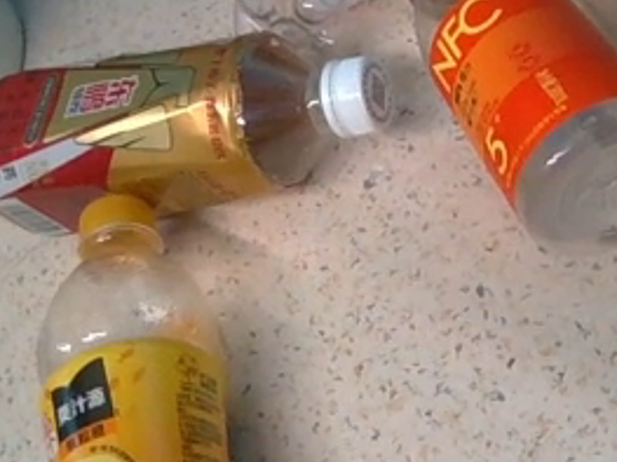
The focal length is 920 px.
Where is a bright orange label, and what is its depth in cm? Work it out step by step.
Position in the image: (521, 62)
Opposite edges: (460, 120), (588, 21)
Span in the image = √((588 - 460)² + (120 - 21)²) = 162 px
Real span ≈ 5.2 cm
Distance from the camera = focal length × real span / span in the image = 920 × 5.2 / 162 = 29.5 cm
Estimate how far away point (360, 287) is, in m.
0.345
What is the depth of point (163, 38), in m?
0.480
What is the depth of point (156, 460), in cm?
27.9
